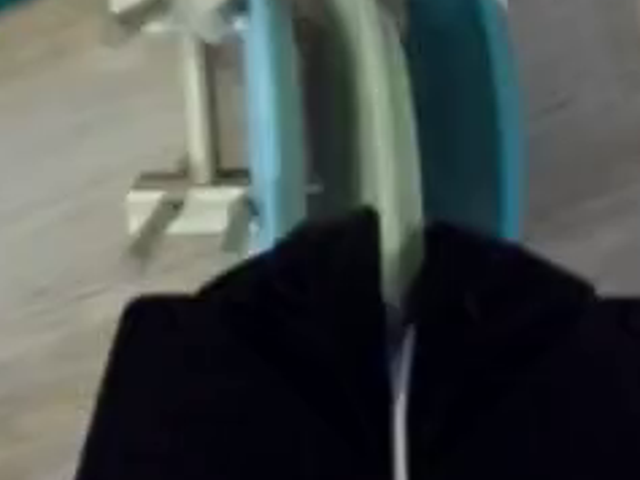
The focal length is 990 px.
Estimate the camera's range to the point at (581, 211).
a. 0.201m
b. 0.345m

b

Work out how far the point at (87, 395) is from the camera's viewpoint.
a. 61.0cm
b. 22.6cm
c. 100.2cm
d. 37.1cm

d

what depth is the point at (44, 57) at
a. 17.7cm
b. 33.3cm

b

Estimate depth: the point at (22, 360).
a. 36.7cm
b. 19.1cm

a

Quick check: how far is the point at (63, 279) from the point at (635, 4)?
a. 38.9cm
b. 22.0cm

b

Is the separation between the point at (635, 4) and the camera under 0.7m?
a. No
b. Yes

b

